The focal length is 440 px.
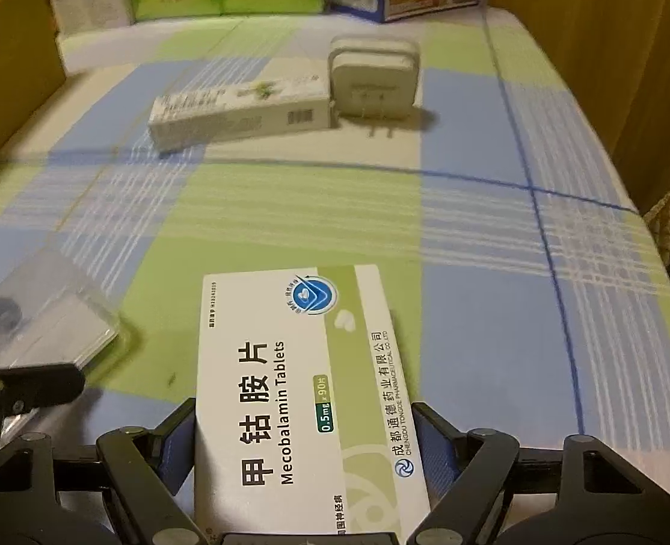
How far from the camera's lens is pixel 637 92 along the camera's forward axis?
62.1 cm

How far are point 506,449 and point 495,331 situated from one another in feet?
0.410

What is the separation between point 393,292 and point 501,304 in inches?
2.19

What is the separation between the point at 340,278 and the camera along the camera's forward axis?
0.516ft

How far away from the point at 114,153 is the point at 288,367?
9.94 inches

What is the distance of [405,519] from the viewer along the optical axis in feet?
0.353

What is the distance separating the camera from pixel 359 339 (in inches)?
5.60

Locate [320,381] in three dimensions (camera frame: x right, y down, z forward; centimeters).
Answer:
(-0.4, 3.3, 13.2)

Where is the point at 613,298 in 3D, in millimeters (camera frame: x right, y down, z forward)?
(159, 12, 220)

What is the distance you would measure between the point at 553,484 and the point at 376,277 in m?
0.094

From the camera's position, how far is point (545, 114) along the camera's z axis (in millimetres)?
348

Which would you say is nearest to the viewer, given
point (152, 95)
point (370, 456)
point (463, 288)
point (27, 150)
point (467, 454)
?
point (467, 454)

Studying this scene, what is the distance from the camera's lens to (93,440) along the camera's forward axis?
16.1 centimetres

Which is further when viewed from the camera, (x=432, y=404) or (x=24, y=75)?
(x=24, y=75)

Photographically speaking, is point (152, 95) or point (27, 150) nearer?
point (27, 150)

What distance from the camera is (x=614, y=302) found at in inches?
8.58

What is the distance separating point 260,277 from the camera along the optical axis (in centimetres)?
15.6
